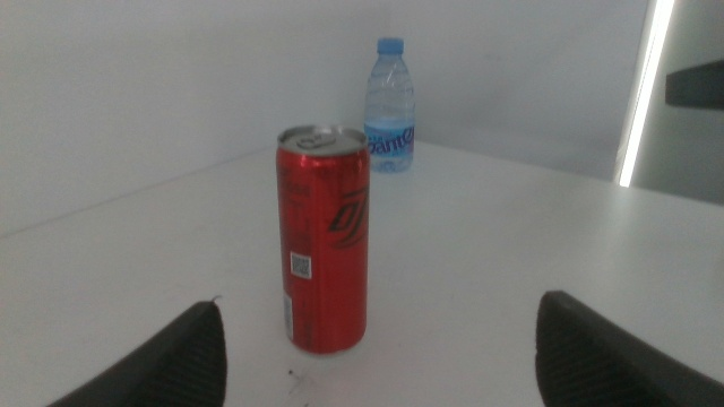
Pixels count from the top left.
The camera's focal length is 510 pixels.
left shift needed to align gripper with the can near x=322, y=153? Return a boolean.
true

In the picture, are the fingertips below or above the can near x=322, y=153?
The fingertips appear below the can near x=322, y=153 in the picture.

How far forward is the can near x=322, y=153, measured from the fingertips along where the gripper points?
The can near x=322, y=153 is 16.6 centimeters ahead.

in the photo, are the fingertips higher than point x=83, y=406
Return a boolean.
True.

